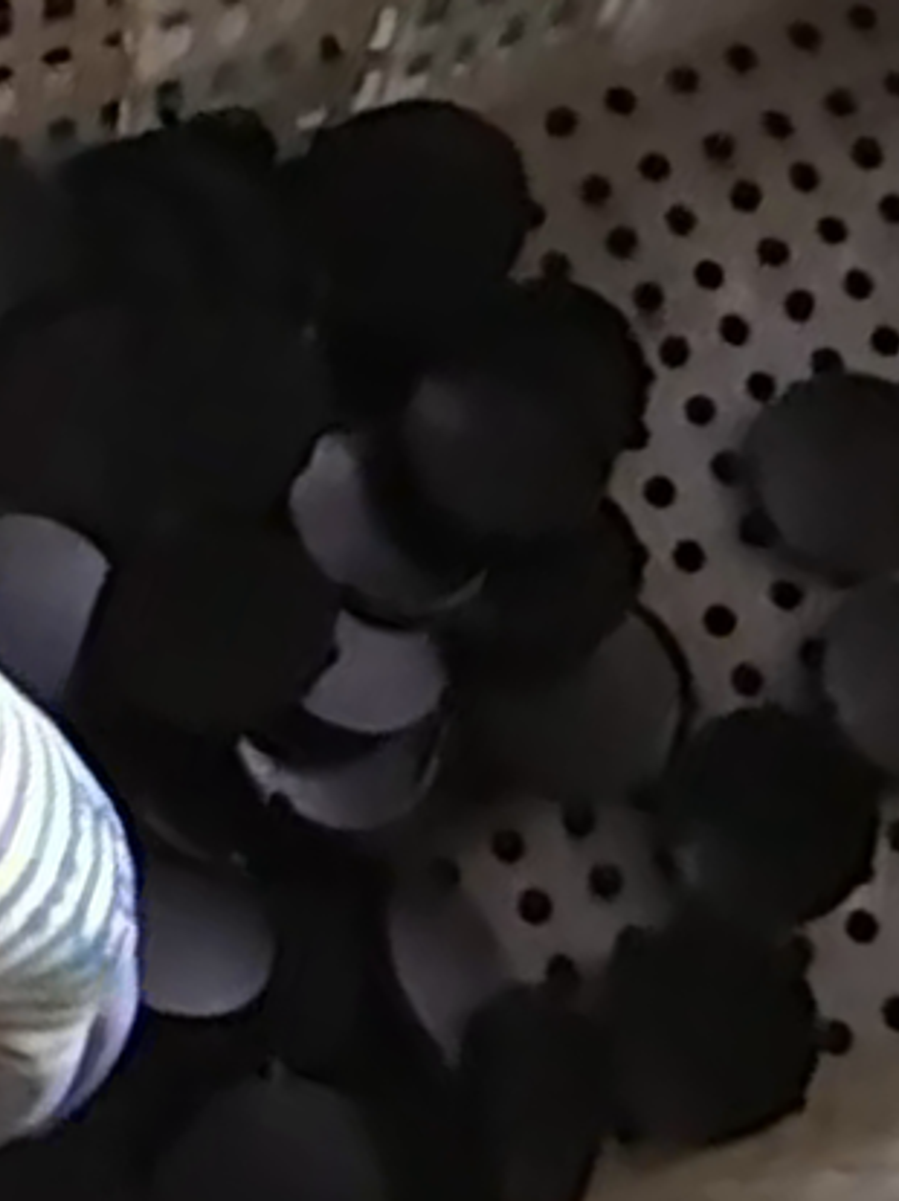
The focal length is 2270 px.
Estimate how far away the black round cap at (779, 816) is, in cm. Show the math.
Endpoints: (655, 813), (879, 813)
True size ≈ 6.6 cm
Size in the image = 879 - 655 = 224 px
Distance = focal length × true size / size in the image = 2270 × 6.6 / 224 = 66.9 cm
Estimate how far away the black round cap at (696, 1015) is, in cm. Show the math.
Endpoints: (702, 909), (702, 1146)
True size ≈ 6.8 cm
Size in the image = 1146 - 909 = 237 px
Distance = focal length × true size / size in the image = 2270 × 6.8 / 237 = 65.1 cm
